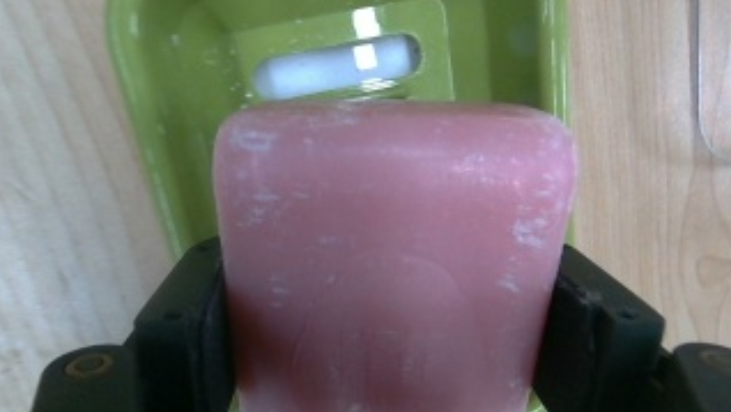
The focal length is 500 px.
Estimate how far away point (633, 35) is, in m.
0.143
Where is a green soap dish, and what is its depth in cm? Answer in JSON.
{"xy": [201, 31], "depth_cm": 10.8}
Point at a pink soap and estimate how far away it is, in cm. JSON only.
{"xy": [394, 201], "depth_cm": 6.5}
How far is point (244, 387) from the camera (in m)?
0.081
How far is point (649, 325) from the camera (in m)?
0.067
